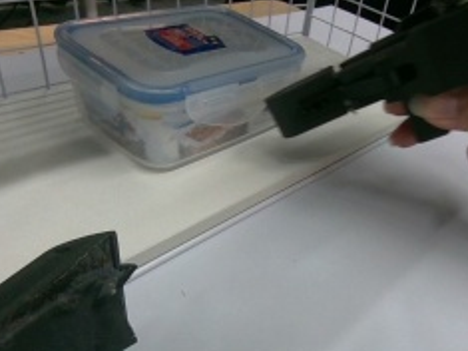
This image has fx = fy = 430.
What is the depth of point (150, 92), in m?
0.204
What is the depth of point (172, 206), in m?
0.222
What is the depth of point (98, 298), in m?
0.077
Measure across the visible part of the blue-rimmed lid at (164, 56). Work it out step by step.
Actual size ≈ 12.1 cm
Edges: (89, 65), (293, 42)
Size in the image = √((293 − 89)² + (65 − 42)²) = 205 px
